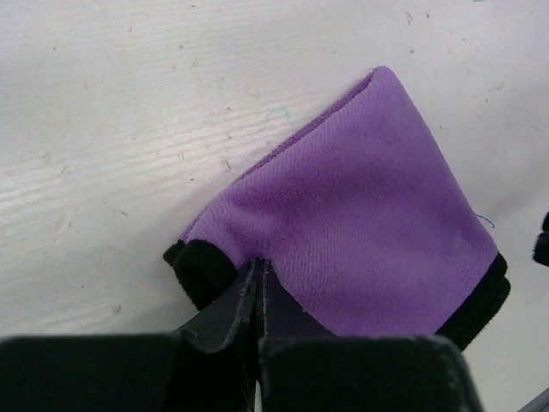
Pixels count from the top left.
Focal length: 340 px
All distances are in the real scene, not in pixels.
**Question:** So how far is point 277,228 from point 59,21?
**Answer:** 4.9 in

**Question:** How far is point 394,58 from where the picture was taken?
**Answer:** 7.7 in

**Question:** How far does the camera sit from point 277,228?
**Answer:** 6.0 in

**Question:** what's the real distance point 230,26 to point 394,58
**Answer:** 3.8 in

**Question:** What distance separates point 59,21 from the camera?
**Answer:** 5.4 in

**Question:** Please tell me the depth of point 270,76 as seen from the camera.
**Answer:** 6.6 in

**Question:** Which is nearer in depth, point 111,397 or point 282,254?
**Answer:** point 111,397

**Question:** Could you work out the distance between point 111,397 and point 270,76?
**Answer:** 6.3 in

